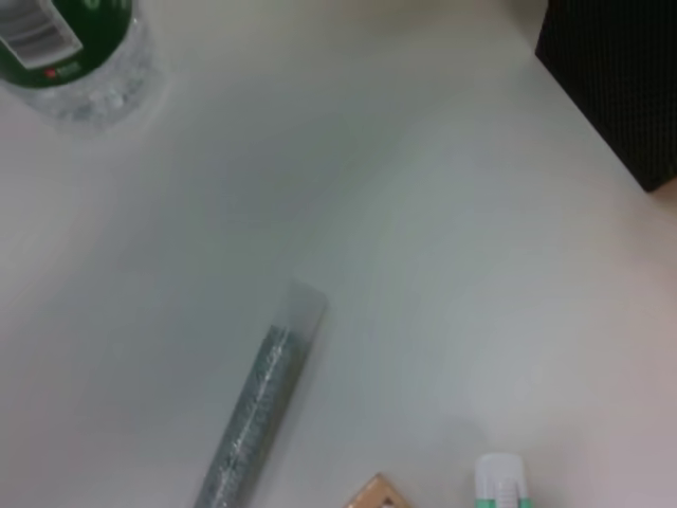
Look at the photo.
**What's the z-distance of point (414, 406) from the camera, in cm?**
Roughly 21.2 cm.

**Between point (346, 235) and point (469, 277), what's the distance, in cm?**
Roughly 4.7 cm.

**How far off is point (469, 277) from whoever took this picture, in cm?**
Roughly 22.5 cm.

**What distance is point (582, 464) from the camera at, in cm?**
Roughly 20.2 cm.

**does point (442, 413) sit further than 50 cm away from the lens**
No.

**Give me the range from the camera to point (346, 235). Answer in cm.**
Roughly 23.4 cm.

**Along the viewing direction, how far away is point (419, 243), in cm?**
Roughly 23.1 cm.

